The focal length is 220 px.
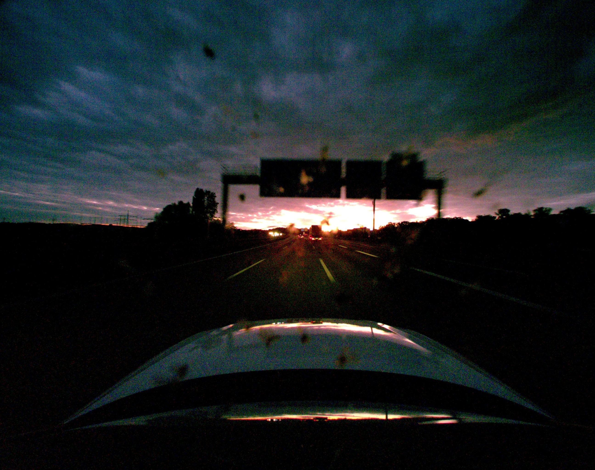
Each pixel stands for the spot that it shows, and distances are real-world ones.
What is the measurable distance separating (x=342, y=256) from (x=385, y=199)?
45.8 feet

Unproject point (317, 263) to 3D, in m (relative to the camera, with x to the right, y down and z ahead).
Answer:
(0.85, 1.59, 12.04)

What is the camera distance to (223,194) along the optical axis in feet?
83.4

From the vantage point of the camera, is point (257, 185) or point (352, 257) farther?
point (257, 185)

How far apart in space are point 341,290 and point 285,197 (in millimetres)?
19481

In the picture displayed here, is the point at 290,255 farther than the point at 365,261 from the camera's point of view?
Yes

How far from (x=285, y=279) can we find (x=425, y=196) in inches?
844

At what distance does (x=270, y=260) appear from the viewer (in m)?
13.9

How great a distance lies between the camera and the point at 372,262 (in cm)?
1215

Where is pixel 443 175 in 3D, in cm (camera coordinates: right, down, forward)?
(1535, -616, 2404)

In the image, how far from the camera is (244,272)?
942 centimetres

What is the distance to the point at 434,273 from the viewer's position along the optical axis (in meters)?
8.46

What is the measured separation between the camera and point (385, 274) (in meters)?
8.51

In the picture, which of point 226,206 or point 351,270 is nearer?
point 351,270

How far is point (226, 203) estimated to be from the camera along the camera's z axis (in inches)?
1011

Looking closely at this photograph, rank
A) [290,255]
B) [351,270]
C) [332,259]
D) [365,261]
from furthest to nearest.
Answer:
[290,255], [332,259], [365,261], [351,270]

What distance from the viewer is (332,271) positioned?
30.2 ft

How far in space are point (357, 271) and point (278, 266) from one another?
3.90 meters

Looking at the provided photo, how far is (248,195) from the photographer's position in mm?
24564

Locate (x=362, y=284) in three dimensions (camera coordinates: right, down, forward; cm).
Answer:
(183, 152, 672)

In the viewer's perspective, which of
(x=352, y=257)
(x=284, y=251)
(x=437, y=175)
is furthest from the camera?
(x=437, y=175)

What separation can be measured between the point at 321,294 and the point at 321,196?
19.5 metres

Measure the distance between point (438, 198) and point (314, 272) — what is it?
21822mm
